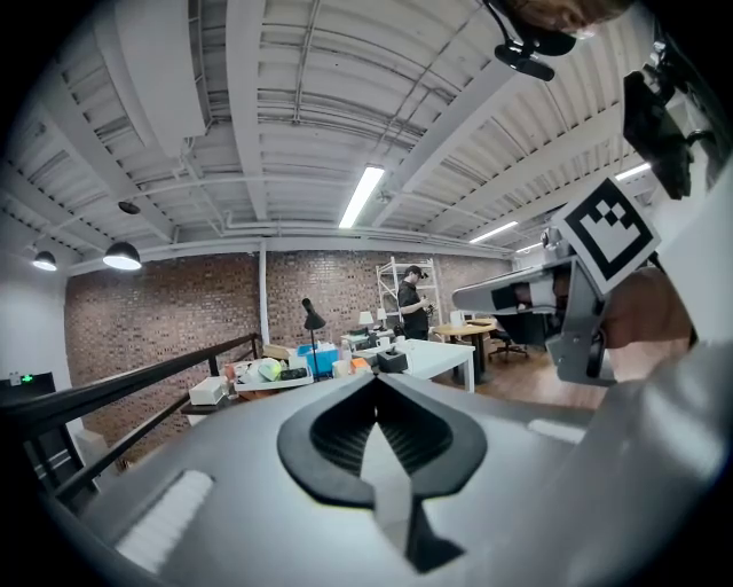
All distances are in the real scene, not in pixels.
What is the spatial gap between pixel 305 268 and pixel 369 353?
2.269 m

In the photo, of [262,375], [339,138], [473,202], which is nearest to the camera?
[262,375]

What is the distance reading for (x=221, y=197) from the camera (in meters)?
1.883

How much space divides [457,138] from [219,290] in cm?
384.3

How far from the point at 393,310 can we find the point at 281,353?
2.606m

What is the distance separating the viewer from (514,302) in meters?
0.123

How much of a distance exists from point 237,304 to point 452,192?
4.172 meters

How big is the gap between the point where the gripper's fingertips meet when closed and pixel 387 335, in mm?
2511

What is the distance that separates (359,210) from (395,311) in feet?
6.794

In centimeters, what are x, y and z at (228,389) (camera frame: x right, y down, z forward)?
(-78.9, 54.6, 72.0)

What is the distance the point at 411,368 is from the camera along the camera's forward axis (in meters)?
0.953

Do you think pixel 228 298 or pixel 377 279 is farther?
pixel 377 279

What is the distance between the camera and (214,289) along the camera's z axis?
230.0cm

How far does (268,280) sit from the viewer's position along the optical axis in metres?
2.693

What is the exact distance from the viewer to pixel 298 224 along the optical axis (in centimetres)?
252.6

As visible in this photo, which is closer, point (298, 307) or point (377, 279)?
point (298, 307)

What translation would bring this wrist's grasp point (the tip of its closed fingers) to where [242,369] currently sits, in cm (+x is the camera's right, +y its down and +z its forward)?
(-68.0, 36.0, 62.5)

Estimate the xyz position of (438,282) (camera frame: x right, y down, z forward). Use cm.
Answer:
(164.9, -19.4, 413.8)

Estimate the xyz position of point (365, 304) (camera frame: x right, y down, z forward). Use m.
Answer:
(-0.105, 0.268, 3.306)

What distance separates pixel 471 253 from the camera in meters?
4.827

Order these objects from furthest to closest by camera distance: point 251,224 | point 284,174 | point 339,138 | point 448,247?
point 448,247 → point 251,224 → point 284,174 → point 339,138

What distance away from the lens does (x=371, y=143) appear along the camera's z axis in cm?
165.8

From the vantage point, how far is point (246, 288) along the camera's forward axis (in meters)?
2.534

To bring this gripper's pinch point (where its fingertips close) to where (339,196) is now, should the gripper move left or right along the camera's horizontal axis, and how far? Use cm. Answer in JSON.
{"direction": "left", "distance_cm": 51.9}

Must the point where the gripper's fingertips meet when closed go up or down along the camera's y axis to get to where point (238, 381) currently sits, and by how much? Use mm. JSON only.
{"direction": "down", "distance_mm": 380}

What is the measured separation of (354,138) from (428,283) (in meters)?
3.071

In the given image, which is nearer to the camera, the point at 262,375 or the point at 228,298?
the point at 262,375
